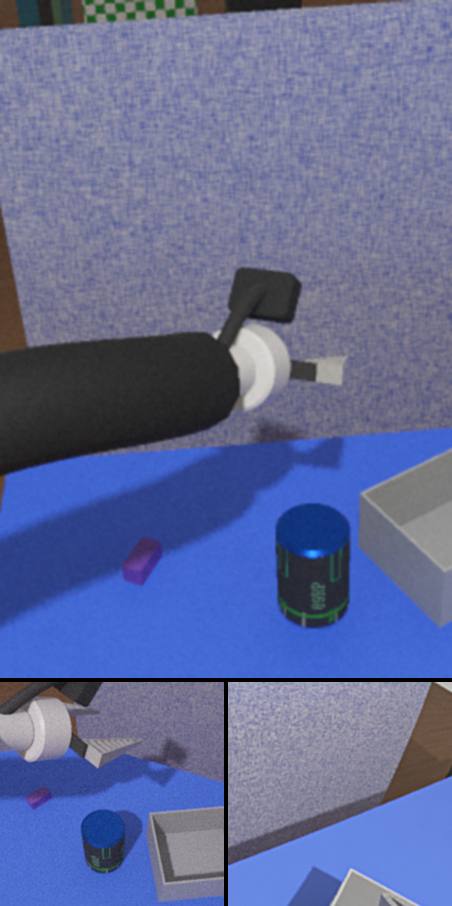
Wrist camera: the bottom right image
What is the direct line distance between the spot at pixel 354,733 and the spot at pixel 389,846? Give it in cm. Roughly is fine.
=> approximately 50 centimetres
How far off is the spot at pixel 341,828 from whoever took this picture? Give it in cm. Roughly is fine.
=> approximately 53 centimetres
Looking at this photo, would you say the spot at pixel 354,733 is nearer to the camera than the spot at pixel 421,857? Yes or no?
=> no
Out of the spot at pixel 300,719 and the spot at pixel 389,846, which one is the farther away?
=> the spot at pixel 300,719
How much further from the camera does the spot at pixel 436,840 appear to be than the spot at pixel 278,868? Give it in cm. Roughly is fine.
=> approximately 16 centimetres
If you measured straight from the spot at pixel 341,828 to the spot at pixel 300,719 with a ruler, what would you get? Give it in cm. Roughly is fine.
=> approximately 35 centimetres
